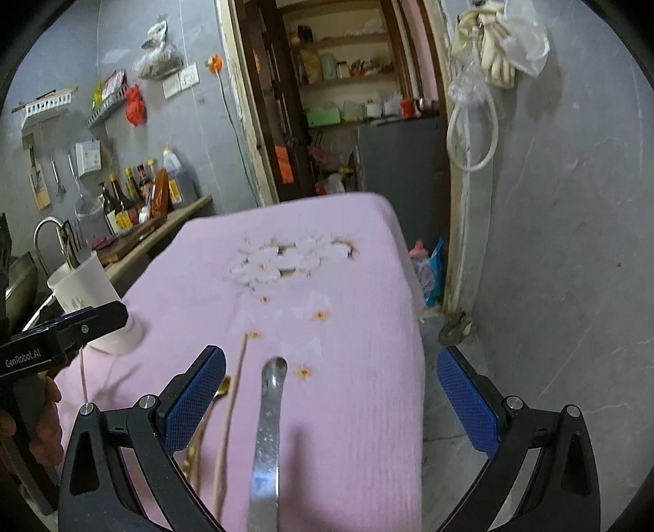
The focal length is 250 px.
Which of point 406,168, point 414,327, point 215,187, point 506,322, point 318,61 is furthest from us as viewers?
point 318,61

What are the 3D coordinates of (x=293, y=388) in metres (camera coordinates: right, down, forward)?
(-0.027, 0.086, 0.177)

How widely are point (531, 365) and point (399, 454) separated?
67.4 centimetres

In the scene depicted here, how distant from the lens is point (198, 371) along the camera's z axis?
0.083m

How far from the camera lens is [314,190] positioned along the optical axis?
1667mm

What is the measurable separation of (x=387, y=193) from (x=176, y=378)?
1221 millimetres

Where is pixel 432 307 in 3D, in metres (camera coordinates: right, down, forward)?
(0.527, 0.158, 1.201)

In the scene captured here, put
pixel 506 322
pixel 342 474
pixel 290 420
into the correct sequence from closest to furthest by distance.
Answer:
pixel 342 474 → pixel 290 420 → pixel 506 322

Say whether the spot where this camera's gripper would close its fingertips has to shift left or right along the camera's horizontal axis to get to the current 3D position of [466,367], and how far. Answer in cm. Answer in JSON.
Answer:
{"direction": "right", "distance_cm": 5.4}

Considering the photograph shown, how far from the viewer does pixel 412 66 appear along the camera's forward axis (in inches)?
50.10

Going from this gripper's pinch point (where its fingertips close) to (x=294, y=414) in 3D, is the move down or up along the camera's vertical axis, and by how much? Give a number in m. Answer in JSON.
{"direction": "down", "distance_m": 0.062}

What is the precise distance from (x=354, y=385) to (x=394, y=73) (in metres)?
2.179

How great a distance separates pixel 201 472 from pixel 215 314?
18.2cm

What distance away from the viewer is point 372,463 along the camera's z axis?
0.402 ft

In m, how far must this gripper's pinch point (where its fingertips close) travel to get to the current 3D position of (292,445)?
0.081

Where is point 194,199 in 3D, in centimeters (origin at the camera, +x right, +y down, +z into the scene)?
(-51.8, -29.6, 83.8)

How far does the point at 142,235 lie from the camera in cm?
59.3

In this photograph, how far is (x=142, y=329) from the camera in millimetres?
274

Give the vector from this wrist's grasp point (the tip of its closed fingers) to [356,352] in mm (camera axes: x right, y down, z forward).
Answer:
(22, 26, 69)

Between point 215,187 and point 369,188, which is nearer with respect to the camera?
point 215,187

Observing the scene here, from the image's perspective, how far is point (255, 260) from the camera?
0.370 m

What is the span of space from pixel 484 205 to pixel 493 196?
0.195 ft

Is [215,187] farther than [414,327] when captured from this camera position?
Yes

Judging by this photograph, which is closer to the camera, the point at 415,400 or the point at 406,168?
the point at 415,400

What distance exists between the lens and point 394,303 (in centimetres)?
24.3

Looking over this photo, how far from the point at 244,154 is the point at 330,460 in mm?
912

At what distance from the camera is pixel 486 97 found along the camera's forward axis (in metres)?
0.448
